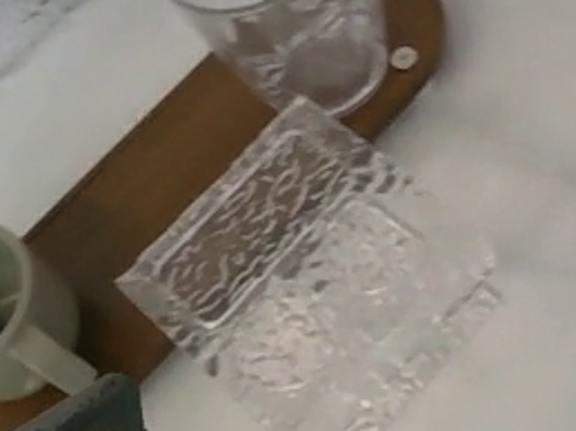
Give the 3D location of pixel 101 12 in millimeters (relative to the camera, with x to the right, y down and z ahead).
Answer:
(-103, -114, 565)

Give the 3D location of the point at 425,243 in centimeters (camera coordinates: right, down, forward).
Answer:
(6.0, 1.2, 41.3)

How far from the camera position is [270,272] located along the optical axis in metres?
0.417

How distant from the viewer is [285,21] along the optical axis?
0.371 meters

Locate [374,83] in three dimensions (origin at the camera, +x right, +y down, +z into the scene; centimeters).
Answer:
(4.0, -5.8, 43.1)

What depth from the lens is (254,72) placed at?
16.02 inches

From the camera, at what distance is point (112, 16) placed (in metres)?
0.559

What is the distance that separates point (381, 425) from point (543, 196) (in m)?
0.121

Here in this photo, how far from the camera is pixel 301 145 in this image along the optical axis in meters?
0.380

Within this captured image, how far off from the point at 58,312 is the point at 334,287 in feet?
0.377

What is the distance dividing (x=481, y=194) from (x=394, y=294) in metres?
0.060

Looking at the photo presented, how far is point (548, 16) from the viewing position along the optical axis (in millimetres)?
453

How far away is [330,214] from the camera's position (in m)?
0.421

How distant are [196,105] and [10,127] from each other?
5.19 inches

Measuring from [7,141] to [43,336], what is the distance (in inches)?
7.60

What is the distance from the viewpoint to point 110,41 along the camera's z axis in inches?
21.67

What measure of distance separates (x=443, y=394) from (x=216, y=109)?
0.576 ft

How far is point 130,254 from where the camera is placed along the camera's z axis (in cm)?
44.1
